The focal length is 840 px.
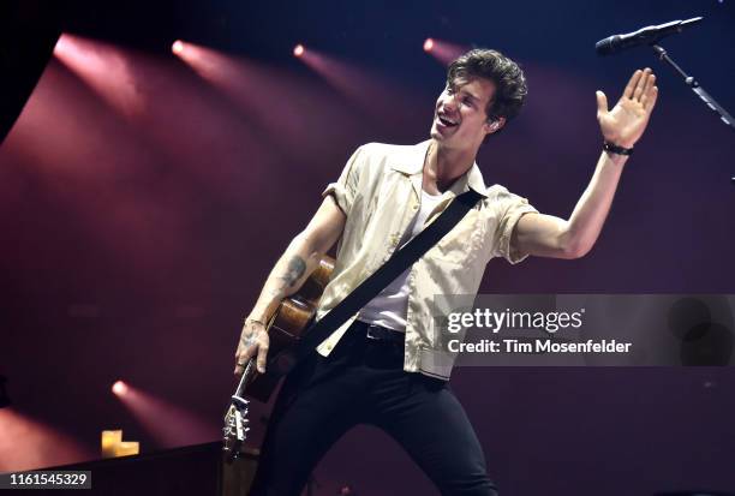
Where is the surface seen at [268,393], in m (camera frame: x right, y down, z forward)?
(-0.34, 0.50, 2.89)

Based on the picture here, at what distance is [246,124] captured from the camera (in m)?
6.79

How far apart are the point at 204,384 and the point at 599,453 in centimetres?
311

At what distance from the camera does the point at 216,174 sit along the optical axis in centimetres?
680

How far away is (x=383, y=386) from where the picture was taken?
2723 millimetres

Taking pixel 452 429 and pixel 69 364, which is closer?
pixel 452 429

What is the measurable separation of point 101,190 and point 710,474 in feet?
16.7

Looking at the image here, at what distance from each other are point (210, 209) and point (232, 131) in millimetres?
658

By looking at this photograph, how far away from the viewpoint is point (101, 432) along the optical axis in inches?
269

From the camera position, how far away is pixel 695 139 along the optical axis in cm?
602

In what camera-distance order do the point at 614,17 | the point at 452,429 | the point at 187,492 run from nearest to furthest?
the point at 452,429 → the point at 187,492 → the point at 614,17

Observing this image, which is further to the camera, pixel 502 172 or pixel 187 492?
pixel 502 172

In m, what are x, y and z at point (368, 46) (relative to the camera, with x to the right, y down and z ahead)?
(0.00, -1.55, 6.46)

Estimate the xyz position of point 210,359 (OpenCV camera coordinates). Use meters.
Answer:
(-1.27, 0.91, 6.81)

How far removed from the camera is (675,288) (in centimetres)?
602

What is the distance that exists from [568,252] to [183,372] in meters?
4.65

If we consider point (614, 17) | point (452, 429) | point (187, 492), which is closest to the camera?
point (452, 429)

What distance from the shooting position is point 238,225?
683 cm

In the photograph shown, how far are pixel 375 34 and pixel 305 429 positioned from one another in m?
4.39

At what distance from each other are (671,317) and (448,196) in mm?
3277

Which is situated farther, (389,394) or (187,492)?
(187,492)

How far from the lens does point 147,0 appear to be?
6.82 m

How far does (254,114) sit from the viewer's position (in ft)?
22.2
